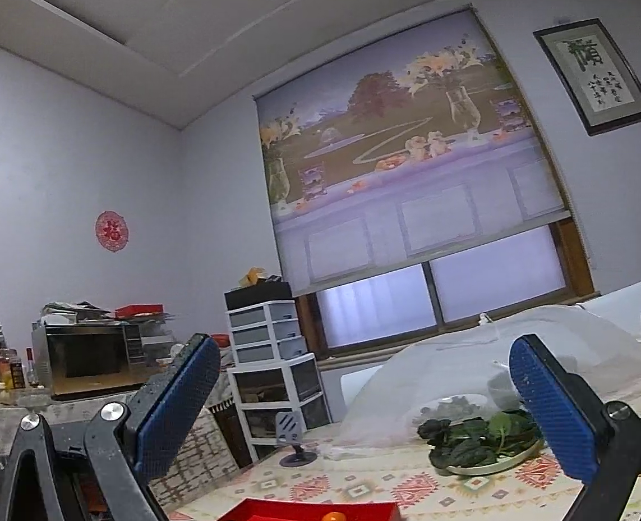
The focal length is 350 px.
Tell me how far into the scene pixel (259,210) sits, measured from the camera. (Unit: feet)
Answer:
Approximately 6.7 ft
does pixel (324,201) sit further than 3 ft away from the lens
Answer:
Yes
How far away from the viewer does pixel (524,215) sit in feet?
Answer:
Approximately 4.4 ft
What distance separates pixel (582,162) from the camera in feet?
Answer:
Approximately 4.0 ft
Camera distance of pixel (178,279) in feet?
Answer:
Approximately 7.3 ft
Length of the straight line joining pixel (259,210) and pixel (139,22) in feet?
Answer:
Approximately 4.7 ft
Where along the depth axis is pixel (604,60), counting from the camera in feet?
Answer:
Approximately 3.7 ft
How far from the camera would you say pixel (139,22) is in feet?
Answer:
Approximately 4.9 ft
